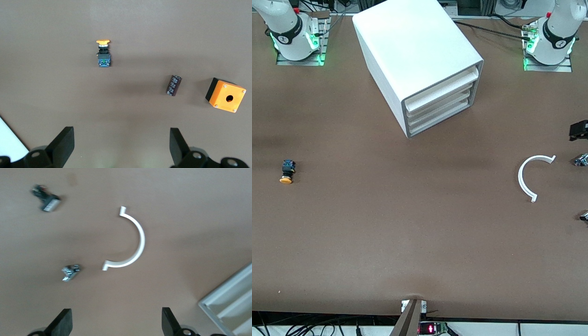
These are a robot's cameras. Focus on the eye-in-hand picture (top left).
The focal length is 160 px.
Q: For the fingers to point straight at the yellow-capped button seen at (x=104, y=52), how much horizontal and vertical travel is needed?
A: left by 7.5 cm, then up by 7.9 cm
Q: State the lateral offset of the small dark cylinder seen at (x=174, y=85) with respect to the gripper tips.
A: right by 13.7 cm
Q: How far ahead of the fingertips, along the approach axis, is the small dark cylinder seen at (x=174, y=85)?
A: about 33.8 cm
